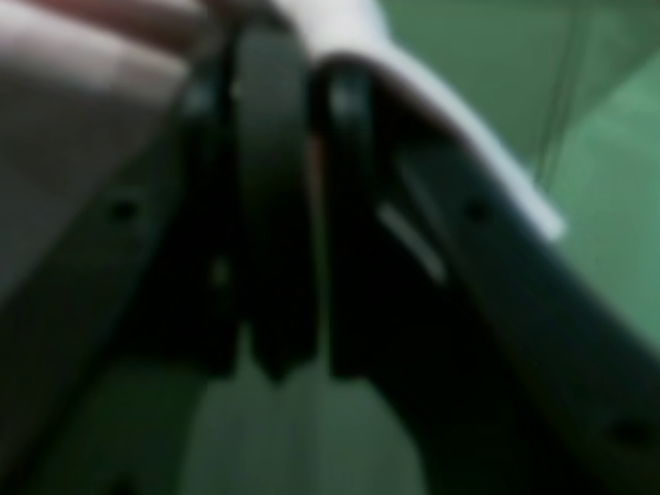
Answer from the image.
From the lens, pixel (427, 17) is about 371 millimetres away.
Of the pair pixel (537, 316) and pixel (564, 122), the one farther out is pixel (564, 122).
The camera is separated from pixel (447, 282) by 78 millimetres.
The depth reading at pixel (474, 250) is 78 millimetres.
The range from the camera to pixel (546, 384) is 64 millimetres.
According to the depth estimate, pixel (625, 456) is 59 millimetres from the camera.
